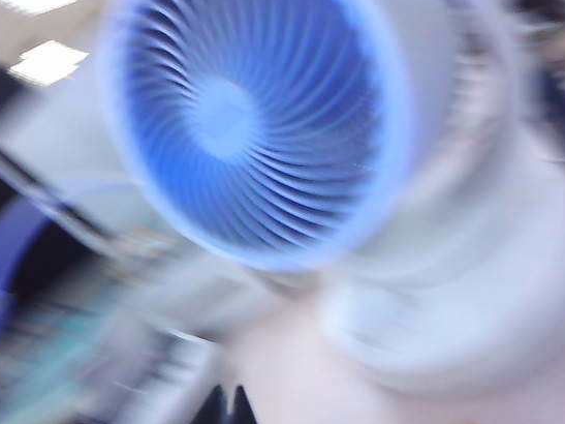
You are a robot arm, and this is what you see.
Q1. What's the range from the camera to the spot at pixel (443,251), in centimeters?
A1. 32.1 centimeters

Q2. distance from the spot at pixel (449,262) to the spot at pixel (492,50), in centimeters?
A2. 14.0 centimeters

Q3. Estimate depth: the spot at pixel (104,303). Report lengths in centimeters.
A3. 70.9 centimeters

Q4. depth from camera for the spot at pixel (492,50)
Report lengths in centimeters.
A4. 25.1 centimeters

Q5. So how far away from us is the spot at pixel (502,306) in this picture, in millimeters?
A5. 283 millimeters

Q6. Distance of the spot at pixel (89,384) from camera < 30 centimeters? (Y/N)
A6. N

